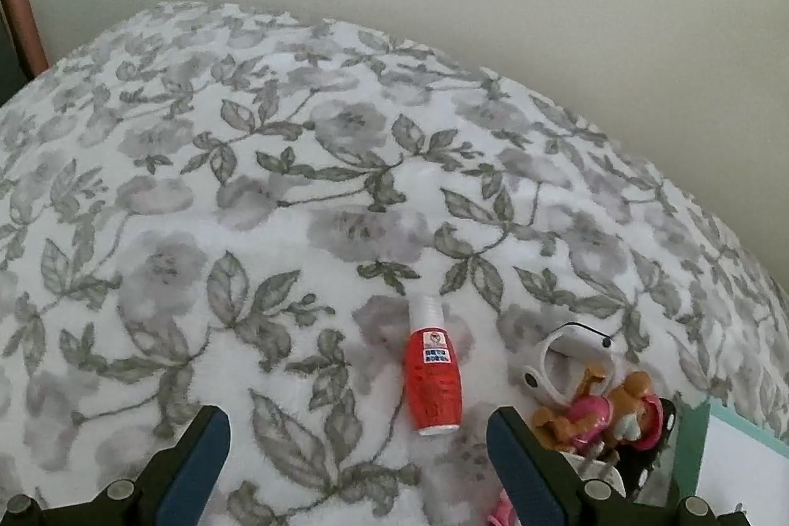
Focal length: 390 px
In the real world, how wide is the bottle located at (432,380)?
about 2.6 cm
I want to know how far the bottle located at (432,380) is from the camera.
about 18.2 cm
From the floral bedspread located at (216,207), how far is the bottle located at (432,380)?
about 17.8 cm
